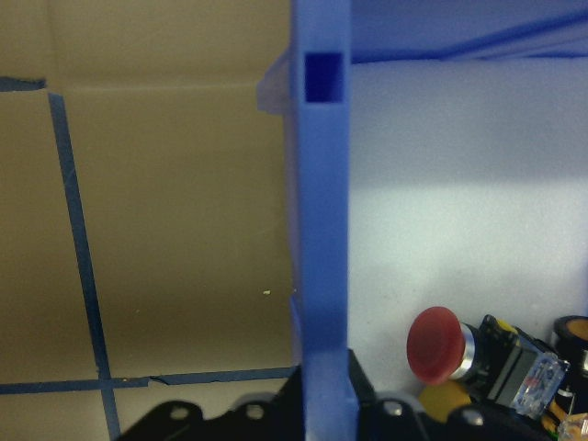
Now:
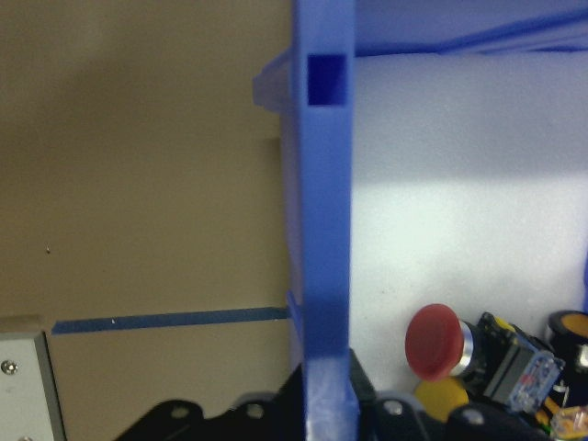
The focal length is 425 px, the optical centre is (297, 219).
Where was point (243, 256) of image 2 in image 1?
out of view
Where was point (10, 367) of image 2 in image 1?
out of view
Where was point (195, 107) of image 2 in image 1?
out of view
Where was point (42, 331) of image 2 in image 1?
out of view
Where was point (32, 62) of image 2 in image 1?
out of view
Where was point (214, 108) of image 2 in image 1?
out of view
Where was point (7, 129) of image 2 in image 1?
out of view
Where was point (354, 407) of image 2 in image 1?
on the gripper
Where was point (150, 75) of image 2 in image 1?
out of view
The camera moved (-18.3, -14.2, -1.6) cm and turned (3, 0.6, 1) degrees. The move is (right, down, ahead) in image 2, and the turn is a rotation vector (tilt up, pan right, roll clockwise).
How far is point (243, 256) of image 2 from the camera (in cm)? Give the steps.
Same point in image 1: out of view, so can't triangulate
Depth ≈ 29.7 cm
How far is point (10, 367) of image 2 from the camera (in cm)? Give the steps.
Same point in image 1: out of view, so can't triangulate
Depth ≈ 29.5 cm
